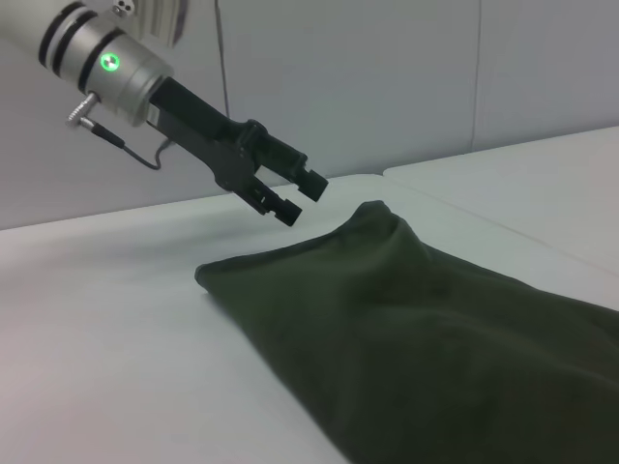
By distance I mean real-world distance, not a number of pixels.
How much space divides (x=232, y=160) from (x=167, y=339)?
167 millimetres

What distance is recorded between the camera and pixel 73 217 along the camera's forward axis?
70.3cm

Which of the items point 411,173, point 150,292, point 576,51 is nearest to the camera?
point 150,292

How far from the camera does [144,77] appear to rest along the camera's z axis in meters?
0.478

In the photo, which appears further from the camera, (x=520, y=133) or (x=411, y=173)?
(x=520, y=133)

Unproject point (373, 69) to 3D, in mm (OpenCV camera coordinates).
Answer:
(81, -229, 814)

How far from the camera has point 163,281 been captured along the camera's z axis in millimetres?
526

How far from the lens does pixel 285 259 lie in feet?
1.795

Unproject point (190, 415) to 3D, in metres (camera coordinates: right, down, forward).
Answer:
(-0.074, 0.107, 0.349)

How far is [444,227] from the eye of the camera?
61.7cm

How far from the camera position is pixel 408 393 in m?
0.349

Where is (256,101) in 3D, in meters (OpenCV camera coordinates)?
(-0.075, -0.172, 0.757)

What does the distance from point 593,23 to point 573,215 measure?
0.477 meters

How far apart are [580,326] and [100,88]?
16.08 inches

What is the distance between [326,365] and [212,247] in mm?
255

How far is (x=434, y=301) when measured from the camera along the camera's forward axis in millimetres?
453

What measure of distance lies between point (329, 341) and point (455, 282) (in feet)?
0.438

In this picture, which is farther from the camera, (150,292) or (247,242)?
(247,242)

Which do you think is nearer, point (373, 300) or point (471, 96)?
point (373, 300)

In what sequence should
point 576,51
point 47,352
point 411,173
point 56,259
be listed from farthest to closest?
point 576,51, point 411,173, point 56,259, point 47,352

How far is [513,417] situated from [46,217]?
0.570 meters

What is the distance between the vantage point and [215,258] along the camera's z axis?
1.874ft

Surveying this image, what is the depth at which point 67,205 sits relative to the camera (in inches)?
27.41
